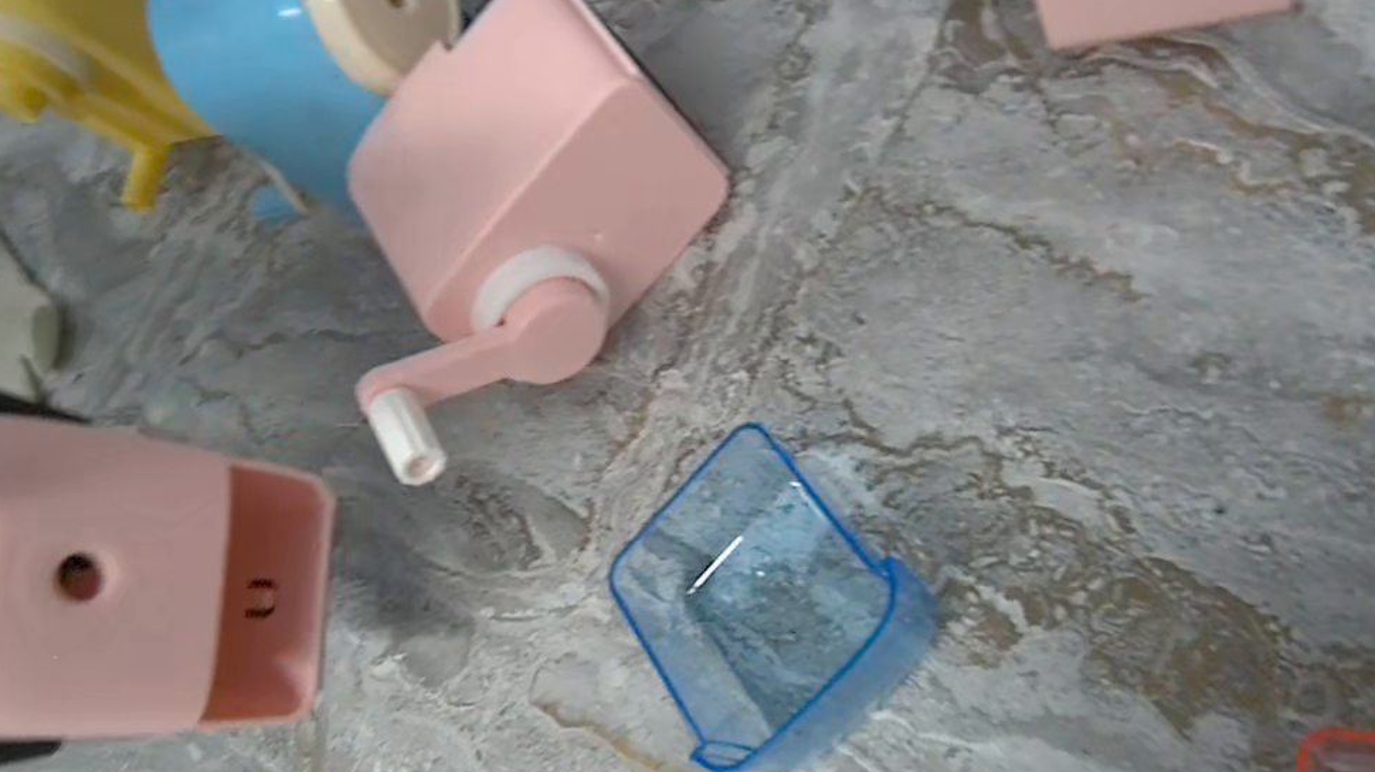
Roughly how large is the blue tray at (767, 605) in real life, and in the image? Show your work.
Real size ≈ 7.4 cm
Opposite edges: (650, 516), (857, 718)
Size in the image = √((857 - 650)² + (718 - 516)²) = 289 px
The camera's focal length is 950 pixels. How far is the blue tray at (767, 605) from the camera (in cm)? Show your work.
Distance = focal length × real size / size in the image = 950 × 7.4 / 289 = 24.3 cm
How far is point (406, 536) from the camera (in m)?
0.29
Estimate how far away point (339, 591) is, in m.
0.29
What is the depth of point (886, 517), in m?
0.22
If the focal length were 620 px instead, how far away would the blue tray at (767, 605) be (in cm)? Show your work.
Distance = focal length × real size / size in the image = 620 × 7.4 / 289 = 15.9 cm
